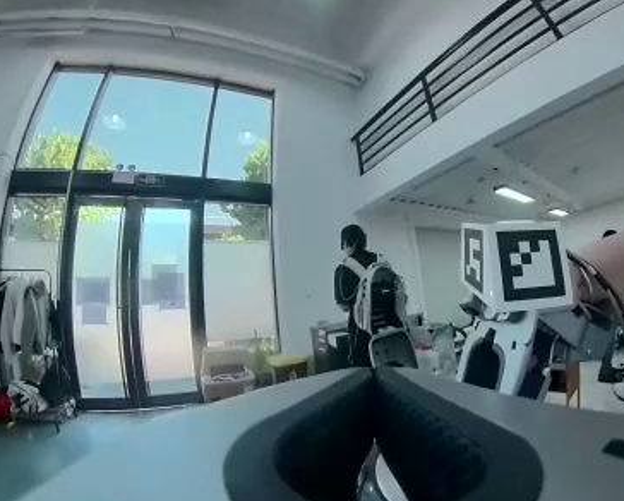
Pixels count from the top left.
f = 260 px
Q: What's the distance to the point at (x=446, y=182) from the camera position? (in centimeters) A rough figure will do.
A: 379cm.
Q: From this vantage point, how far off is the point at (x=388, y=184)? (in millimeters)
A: 3709mm.
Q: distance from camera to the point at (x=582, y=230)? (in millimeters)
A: 4332mm.
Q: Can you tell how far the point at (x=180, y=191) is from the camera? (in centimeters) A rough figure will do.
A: 371cm.
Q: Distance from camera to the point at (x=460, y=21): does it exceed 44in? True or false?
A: True.
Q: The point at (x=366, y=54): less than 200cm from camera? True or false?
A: False.
